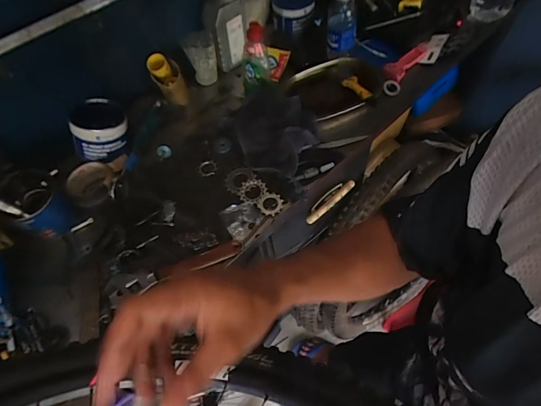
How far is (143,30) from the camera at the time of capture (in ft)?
2.577

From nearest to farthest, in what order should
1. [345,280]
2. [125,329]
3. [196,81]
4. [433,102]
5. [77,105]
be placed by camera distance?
[125,329] → [345,280] → [77,105] → [196,81] → [433,102]

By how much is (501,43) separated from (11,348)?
142.7cm

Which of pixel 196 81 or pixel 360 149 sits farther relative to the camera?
pixel 196 81

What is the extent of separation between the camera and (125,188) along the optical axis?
704 mm

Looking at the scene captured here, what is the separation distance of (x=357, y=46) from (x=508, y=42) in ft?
2.040

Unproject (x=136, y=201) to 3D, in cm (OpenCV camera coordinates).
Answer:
(-25.4, -0.2, 69.1)

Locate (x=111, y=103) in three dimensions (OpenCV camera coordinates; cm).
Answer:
(-31.2, -19.5, 71.7)

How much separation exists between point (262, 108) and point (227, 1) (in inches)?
9.55

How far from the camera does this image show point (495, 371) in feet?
0.881

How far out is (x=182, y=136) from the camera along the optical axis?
2.484 ft

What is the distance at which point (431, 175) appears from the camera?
0.882 metres

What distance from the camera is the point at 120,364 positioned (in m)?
0.240

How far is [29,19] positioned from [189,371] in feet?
1.883

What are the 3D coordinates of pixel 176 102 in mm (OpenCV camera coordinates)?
(-205, -219, 794)

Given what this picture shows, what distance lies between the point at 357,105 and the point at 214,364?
629mm

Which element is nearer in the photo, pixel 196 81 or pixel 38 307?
pixel 38 307

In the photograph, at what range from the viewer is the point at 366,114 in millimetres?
780

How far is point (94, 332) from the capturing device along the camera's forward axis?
0.567 meters

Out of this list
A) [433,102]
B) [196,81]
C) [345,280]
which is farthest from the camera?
[433,102]

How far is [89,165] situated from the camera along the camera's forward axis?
2.313 feet

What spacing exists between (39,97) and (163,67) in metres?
0.234

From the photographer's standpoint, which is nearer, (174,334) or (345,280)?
(174,334)
